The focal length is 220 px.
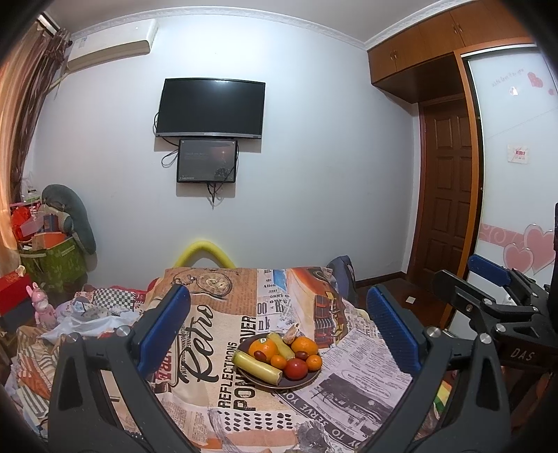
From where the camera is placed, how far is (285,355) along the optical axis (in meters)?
0.405

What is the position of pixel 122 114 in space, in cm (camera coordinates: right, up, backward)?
(-112.1, 78.7, -107.0)

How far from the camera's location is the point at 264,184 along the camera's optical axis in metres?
1.506

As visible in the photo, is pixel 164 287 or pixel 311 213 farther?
pixel 311 213

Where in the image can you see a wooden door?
(446,195)

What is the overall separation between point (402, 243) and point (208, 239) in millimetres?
1987

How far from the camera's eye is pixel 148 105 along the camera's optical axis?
112.9cm

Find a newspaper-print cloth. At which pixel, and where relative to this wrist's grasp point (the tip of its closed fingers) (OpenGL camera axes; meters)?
(216,355), offset (-0.146, -0.271, -0.286)

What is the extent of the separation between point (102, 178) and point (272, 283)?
1385 millimetres

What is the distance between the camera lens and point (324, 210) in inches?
66.91

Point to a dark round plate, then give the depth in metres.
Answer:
(307,381), 0.345 metres

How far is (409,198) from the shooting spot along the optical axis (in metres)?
2.014

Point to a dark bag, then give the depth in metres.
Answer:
(344, 279), 1.582 metres

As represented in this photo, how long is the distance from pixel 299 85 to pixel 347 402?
6.028 feet

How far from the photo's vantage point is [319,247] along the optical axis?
5.734ft

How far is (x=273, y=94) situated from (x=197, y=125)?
61.1 centimetres

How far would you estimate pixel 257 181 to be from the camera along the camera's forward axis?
1488mm

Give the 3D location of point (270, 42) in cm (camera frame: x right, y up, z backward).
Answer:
(-7.3, 148.3, -127.7)

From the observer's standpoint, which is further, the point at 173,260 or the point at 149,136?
the point at 173,260

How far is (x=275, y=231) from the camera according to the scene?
1602 millimetres
